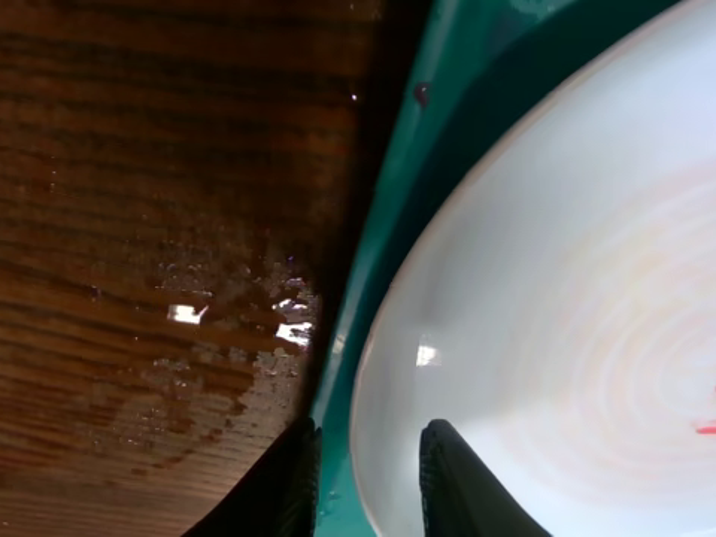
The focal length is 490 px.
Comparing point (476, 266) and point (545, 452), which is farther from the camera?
point (545, 452)

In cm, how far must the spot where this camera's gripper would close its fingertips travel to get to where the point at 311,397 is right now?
3.6

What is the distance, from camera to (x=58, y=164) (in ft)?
0.320

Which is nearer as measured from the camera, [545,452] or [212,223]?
[212,223]

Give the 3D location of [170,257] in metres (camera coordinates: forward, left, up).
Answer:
(0.108, 0.041, 0.002)

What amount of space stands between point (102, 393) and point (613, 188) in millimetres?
129

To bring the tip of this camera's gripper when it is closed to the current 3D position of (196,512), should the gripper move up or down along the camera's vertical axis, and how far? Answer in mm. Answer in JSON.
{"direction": "down", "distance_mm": 41}

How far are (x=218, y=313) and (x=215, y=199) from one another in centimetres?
2.9

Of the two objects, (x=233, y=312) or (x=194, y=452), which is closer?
(x=233, y=312)

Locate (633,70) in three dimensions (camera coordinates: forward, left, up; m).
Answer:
(0.082, -0.048, 0.034)

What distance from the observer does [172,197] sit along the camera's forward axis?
0.101m

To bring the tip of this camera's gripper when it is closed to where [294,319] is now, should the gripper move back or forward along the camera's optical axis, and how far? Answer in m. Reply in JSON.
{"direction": "forward", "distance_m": 0.021}

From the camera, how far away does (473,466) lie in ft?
0.236

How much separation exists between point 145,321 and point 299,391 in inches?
1.64

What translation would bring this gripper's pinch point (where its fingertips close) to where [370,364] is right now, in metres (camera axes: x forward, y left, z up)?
(0.010, -0.001, 0.013)

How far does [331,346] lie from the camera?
12.0cm

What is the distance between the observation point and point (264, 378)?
0.410ft

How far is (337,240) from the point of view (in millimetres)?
107

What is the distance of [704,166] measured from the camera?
90 mm

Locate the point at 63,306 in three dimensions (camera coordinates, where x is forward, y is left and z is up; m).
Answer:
(0.113, 0.068, -0.009)

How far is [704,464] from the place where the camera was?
129 mm

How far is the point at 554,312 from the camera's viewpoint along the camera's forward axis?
4.12 inches

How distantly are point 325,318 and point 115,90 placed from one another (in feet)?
0.210

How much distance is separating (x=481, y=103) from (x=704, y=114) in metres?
0.040
